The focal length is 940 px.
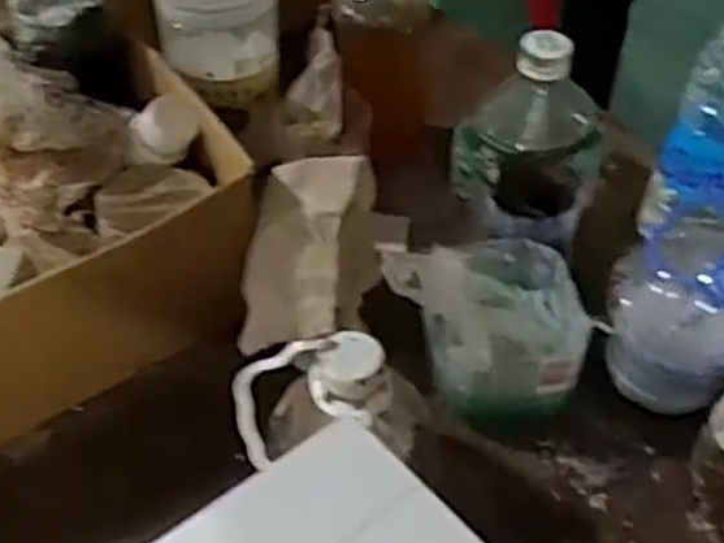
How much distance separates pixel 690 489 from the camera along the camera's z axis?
1.755 feet

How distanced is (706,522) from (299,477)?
25.7 centimetres

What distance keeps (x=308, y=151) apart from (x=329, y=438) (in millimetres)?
301

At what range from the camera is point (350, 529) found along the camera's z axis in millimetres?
364

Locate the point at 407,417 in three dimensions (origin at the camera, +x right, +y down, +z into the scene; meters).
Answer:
(0.022, 0.074, 0.484)

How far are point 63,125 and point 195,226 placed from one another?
0.107 m

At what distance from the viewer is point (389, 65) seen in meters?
0.691

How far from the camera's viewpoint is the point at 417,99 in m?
0.696

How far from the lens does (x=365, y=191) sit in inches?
22.64

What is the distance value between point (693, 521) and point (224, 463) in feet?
0.822

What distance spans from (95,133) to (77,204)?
0.159 feet

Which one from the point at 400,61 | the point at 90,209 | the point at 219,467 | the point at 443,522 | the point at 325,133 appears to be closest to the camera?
the point at 443,522

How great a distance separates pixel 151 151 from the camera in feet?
1.842

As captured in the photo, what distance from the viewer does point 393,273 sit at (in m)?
0.516

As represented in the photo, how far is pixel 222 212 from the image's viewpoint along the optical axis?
0.530 meters

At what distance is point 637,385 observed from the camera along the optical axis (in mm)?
553

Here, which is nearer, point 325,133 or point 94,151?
point 94,151

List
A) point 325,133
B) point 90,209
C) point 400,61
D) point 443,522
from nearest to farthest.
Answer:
point 443,522
point 90,209
point 325,133
point 400,61

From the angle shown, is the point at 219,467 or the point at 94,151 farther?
the point at 94,151

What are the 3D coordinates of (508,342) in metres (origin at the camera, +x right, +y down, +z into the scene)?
(0.084, 0.041, 0.560)

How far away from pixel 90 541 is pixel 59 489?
0.037 meters

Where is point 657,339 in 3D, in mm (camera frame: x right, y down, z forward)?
(161, 37, 538)

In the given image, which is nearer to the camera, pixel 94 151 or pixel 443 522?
pixel 443 522
